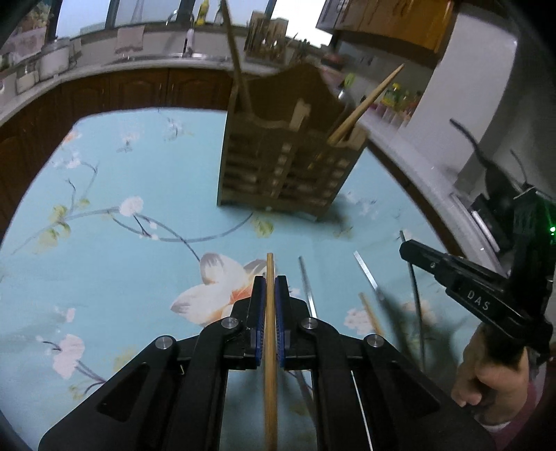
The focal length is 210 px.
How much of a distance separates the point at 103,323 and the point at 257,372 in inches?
5.39

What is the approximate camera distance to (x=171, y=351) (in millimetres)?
57

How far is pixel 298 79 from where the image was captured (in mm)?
201

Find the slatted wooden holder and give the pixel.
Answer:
[288, 170]

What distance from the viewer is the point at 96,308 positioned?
0.438ft

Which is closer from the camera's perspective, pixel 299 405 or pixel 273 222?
pixel 299 405

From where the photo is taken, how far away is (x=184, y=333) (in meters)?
0.151

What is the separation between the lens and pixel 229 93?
998mm

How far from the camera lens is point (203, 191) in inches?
10.42

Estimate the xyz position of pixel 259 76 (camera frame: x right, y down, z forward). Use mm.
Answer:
(-9, -168, 195)

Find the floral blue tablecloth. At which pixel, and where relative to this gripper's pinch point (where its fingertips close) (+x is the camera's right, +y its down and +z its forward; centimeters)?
(122, 250), offset (-14.5, -1.2, 4.8)

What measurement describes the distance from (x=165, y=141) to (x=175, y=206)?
16.5 centimetres

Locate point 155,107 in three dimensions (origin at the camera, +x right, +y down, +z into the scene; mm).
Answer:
(-615, -664, 923)

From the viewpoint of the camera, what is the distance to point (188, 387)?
0.042 meters

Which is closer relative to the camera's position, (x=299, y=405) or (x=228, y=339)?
(x=228, y=339)

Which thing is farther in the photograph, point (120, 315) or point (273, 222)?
point (273, 222)

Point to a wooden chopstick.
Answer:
(270, 347)

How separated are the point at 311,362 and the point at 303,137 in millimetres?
189

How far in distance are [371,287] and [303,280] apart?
9.2 centimetres

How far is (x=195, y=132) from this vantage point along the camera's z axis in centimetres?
36.5
